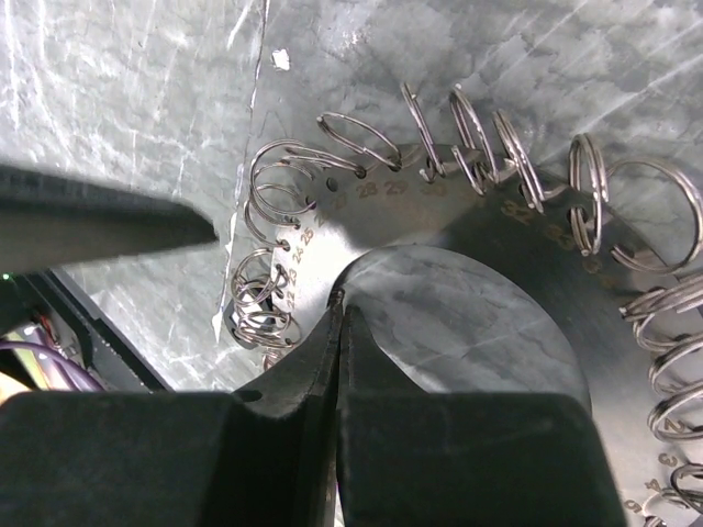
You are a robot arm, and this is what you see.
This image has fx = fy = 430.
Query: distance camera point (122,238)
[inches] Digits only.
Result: 3.0
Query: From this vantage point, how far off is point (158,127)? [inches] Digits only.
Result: 6.9
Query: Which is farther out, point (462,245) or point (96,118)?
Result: point (96,118)
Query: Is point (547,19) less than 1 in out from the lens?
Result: no
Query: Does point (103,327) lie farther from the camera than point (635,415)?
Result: yes
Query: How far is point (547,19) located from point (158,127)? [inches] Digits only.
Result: 5.9
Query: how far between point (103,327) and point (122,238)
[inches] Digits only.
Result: 13.2
